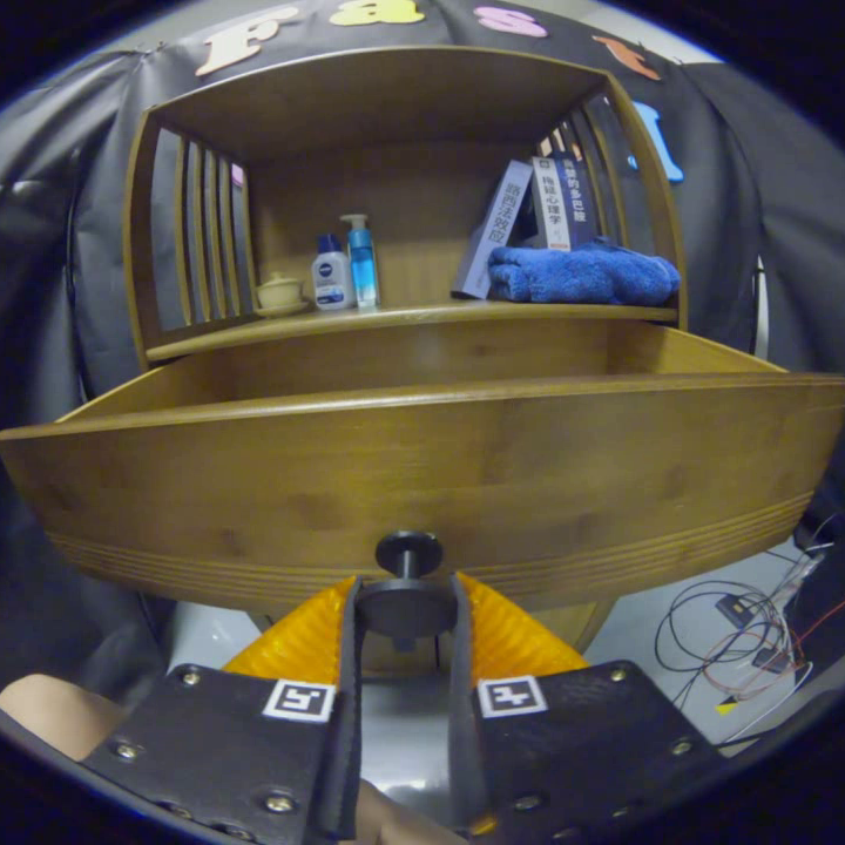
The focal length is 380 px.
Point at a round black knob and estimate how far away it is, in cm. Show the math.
Location: (407, 553)
Edge pixels: (376, 554), (443, 554)
Span in pixels = 443 - 376 = 67 px
Physical span: about 2.8 cm
Depth = focal length * physical span / span in pixels = 380 * 2.8 / 67 = 15.9 cm
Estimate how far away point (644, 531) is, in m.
0.16
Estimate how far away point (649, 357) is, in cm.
32.0
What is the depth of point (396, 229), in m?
0.57
